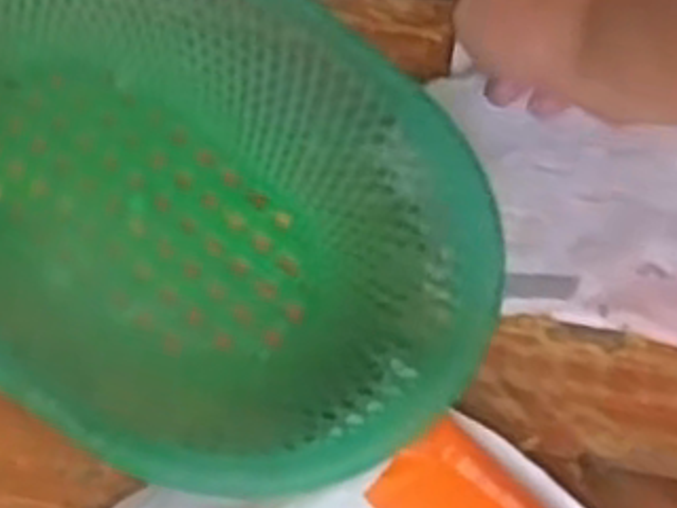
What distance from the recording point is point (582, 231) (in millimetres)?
610

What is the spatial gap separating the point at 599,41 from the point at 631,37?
0.045 ft

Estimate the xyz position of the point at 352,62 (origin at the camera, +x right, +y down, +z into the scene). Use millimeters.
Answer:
(5, -82, 594)

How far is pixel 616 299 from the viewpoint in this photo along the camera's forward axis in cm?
61.2

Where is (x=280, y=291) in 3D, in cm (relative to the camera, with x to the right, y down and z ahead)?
(-2.6, 1.6, 60.5)

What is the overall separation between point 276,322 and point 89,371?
0.08 meters

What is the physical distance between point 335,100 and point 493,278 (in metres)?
0.11

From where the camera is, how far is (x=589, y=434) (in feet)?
1.98

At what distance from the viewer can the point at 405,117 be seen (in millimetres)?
587

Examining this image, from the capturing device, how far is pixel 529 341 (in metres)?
0.61

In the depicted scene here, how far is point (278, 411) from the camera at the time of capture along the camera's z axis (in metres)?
0.59

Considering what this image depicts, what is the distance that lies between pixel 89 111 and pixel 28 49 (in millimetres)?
40

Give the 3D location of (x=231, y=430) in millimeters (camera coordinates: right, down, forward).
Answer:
(-45, 74, 581)

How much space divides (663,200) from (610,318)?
6.0 centimetres

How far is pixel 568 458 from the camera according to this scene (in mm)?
598

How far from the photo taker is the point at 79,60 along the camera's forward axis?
0.62 meters

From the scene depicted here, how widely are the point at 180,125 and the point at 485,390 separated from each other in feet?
0.58

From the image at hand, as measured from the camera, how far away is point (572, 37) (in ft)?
1.57
